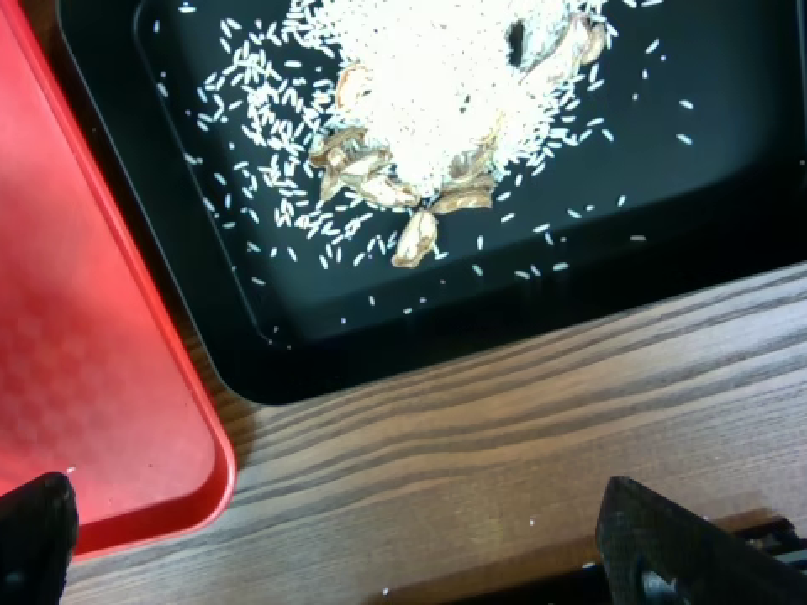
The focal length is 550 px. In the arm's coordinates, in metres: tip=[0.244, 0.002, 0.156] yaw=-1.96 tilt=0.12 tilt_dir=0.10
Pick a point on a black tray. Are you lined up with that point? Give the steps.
Black tray: at (750, 202)
Going straight down, the gripper lands at: (358, 265)
Error right in the image: about 0.163 m
Error up in the image: about 0.031 m
Image right, in the arm's axes = (cos(yaw), sin(yaw)) = (cos(-1.96), sin(-1.96)) = (-0.379, -0.925)
Image up, in the arm's axes = (-sin(yaw), cos(yaw)) = (0.925, -0.379)
Move = error right * image right + error up * image up = 0.163 * (-0.379, -0.925) + 0.031 * (0.925, -0.379) = (-0.033, -0.163) m
New position = tip + move = (0.244, 0.002) + (-0.033, -0.163) = (0.211, -0.161) m
Distance to move = sqrt((-0.033)^2 + (-0.163)^2) = 0.166 m
Lined up (within 0.02 m)? 0.166 >= 0.02, so no
